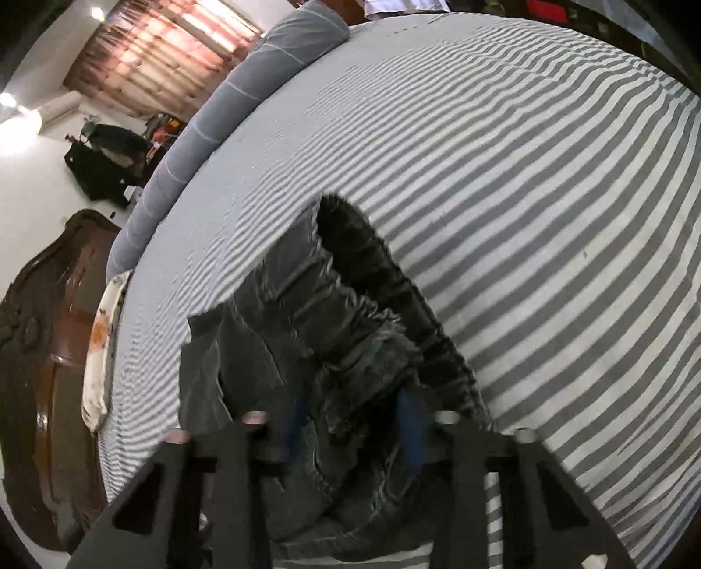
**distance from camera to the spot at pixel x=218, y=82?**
About 207.2 cm.

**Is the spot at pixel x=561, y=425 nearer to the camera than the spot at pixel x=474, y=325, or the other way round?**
The spot at pixel x=561, y=425, I think.

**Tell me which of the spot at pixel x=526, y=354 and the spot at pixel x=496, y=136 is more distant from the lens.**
The spot at pixel x=496, y=136, I'd say.

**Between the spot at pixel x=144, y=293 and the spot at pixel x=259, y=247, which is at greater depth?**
That's the spot at pixel x=144, y=293.

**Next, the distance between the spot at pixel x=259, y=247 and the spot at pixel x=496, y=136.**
Best guess: 25.0 cm.

